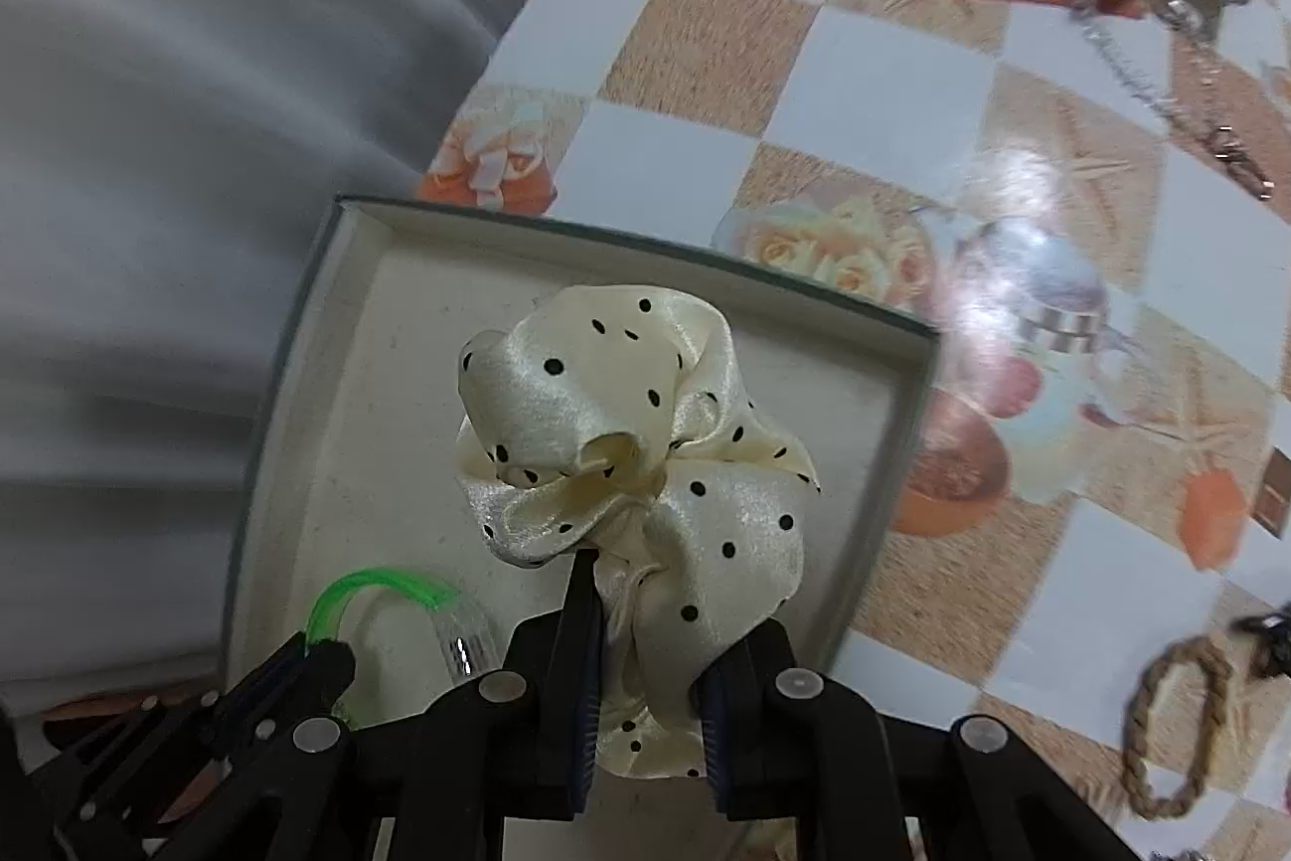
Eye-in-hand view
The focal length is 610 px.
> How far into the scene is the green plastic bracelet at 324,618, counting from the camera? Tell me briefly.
Looks like 20.9 cm.
